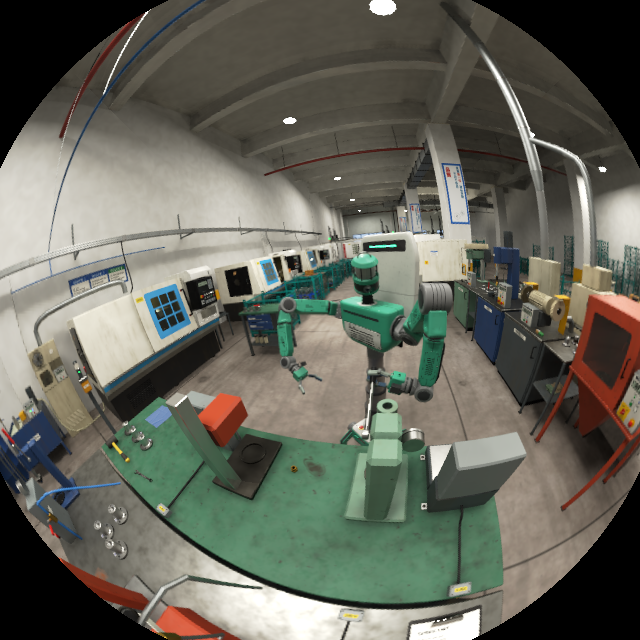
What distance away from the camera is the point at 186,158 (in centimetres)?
416.4

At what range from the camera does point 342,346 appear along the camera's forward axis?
3719 mm

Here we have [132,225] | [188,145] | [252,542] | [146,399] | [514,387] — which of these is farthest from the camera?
[188,145]

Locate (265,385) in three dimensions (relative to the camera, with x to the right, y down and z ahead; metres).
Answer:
(-0.776, 0.933, 2.875)

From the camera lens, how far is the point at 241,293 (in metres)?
5.548

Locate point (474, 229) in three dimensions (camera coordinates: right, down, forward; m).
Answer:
(20.743, -12.151, 21.590)

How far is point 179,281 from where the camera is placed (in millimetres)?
3014

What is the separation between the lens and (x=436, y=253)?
4685 millimetres

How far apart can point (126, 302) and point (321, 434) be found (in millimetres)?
3040

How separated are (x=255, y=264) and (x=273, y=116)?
19.557 feet

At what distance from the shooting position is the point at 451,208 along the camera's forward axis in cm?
552.8

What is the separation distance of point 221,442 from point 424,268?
18.192 feet

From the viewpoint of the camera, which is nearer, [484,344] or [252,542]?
[252,542]

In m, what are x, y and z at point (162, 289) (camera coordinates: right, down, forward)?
(-2.451, -0.475, 2.670)

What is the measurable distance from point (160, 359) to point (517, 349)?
4647mm

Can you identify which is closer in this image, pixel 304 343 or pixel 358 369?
pixel 358 369

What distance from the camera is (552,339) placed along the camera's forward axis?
3.777 ft

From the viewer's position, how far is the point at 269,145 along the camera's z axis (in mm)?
6253

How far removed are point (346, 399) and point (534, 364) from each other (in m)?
2.155

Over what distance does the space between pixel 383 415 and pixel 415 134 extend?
11933 millimetres

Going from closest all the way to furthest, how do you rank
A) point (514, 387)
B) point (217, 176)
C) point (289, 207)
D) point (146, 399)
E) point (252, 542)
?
1. point (252, 542)
2. point (514, 387)
3. point (146, 399)
4. point (217, 176)
5. point (289, 207)

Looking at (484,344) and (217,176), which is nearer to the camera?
(484,344)

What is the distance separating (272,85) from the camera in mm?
2979
